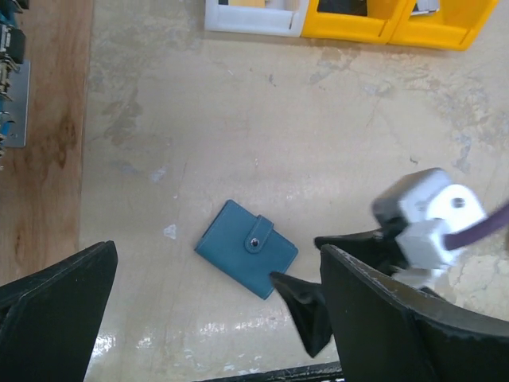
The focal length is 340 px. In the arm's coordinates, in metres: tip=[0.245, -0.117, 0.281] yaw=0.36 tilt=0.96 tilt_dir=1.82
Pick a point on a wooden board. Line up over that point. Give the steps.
Wooden board: pixel (36, 199)
Spot straight below the gripper: (192, 238)
Error right in the image ≈ -0.172 m
Error up in the image ≈ 0.042 m
Image right, in the arm's axes = (cos(yaw), sin(yaw)) = (cos(0.36), sin(0.36)) = (0.936, 0.352)
Image up, in the arm's axes = (-sin(yaw), cos(yaw)) = (-0.352, 0.936)
Move = error right × image right + error up × image up = -0.172 × (0.936, 0.352) + 0.042 × (-0.352, 0.936) = (-0.176, -0.021) m
Goal = tip + move = (0.245, -0.117) + (-0.176, -0.021) = (0.069, -0.138) m
Length of the move = √((-0.176)² + (-0.021)²) = 0.177 m
Lined up already (within 0.02 m)? 0.177 ≥ 0.02, so no
